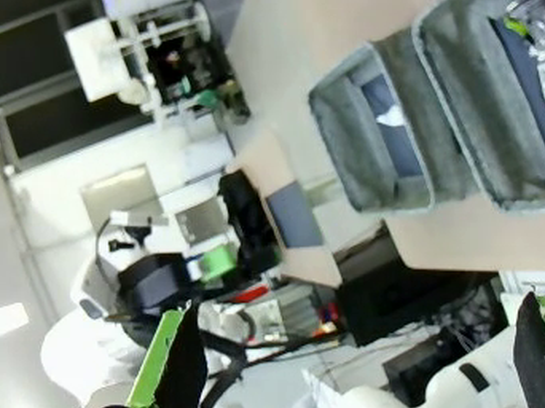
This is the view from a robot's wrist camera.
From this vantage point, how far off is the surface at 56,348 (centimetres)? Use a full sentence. Seen from the camera, the surface at 56,348 lies at a depth of 67cm.
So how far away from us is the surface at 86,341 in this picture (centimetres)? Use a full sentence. The surface at 86,341 has a depth from the camera of 64cm.
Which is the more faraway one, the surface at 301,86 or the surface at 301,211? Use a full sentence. Comparing the surface at 301,86 with the surface at 301,211, the object at greater depth is the surface at 301,86.
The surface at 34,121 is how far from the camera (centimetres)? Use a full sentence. In camera coordinates, the surface at 34,121 has a depth of 665cm.
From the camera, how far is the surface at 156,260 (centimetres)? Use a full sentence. The estimated depth of the surface at 156,260 from the camera is 63cm.
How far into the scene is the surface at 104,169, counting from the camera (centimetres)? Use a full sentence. Measured from the camera, the surface at 104,169 is 669cm away.
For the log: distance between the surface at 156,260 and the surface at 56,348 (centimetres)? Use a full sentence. The vector from the surface at 156,260 to the surface at 56,348 has a length of 19cm.
